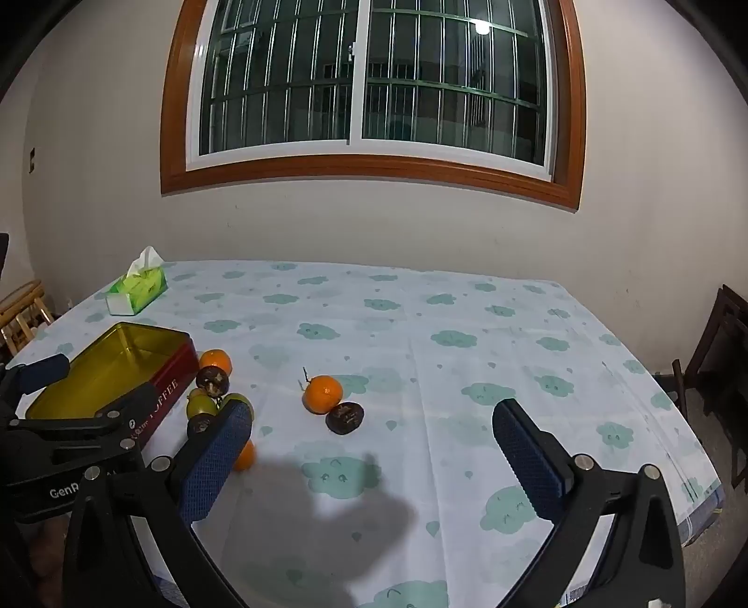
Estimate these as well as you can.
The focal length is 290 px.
- Does the orange seen at <323, 393> sit sideways between the green tissue pack and the image's left edge?
- No
- With only rightward moves allowed in the camera's view, which of the orange seen at <323, 393> or the green tissue pack should be moved to close the gap between them?
- The green tissue pack
- If y grows downward from the top of the photo, does the orange seen at <323, 393> have a smaller y than the green tissue pack?
- No
